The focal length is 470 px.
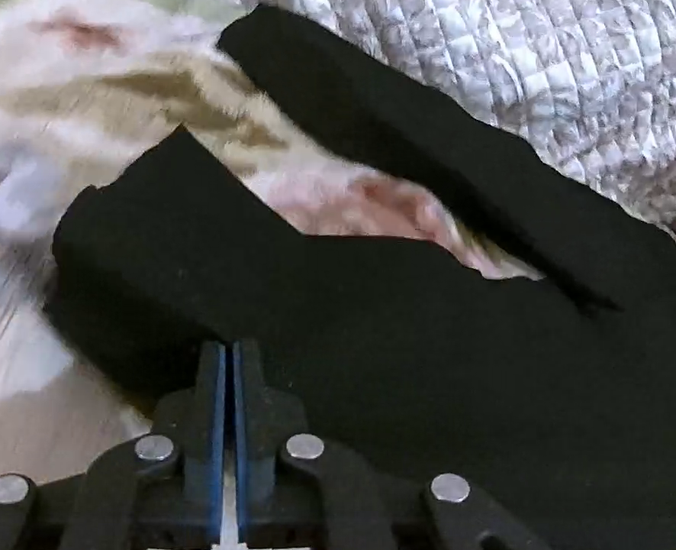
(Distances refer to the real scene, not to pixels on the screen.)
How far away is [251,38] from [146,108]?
113mm

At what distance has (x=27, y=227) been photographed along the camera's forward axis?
14.3cm

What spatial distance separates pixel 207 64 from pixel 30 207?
5.76 inches

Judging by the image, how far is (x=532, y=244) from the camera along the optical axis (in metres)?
0.310

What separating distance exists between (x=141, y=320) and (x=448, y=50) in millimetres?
428

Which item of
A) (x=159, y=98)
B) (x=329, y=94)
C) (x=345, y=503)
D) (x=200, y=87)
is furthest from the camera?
(x=329, y=94)

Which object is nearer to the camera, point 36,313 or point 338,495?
point 338,495

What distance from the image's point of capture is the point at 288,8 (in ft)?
1.295

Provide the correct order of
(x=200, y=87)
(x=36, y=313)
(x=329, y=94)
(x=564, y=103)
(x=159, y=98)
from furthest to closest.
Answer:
(x=564, y=103)
(x=329, y=94)
(x=200, y=87)
(x=159, y=98)
(x=36, y=313)

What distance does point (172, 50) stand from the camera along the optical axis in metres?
0.237

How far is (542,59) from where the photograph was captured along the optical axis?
446 mm

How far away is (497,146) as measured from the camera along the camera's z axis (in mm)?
355

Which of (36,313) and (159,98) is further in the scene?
(159,98)

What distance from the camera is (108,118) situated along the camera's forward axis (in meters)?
0.190

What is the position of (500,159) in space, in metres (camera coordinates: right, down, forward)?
(0.130, -0.085, 0.345)

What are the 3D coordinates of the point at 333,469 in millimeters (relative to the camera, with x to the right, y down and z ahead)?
(1, 34, 77)

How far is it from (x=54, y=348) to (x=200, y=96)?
16.6 centimetres

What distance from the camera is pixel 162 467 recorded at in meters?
0.073

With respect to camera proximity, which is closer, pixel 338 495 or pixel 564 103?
pixel 338 495

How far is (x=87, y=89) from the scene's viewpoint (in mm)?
189

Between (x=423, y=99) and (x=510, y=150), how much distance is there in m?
0.083

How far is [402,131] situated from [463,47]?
20.9cm

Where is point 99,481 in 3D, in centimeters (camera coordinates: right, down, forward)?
(-3.7, 3.6, 6.5)
